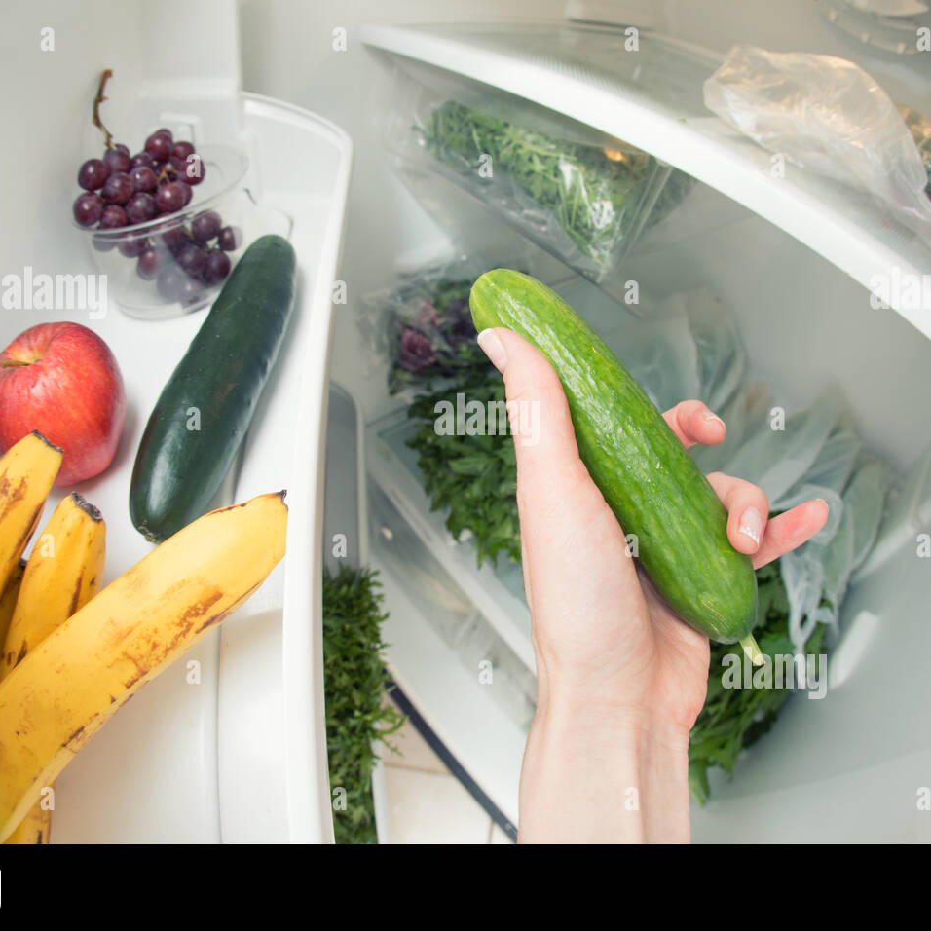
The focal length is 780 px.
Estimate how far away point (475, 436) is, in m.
0.675
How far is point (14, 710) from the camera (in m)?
0.286
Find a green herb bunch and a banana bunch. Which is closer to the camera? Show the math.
Green herb bunch: at (354, 698), depth ≈ 58.3 cm
Banana bunch: at (48, 639), depth ≈ 29.8 cm
Depths: 29.8 < 58.3
Answer: banana bunch
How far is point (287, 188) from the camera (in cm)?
56.0
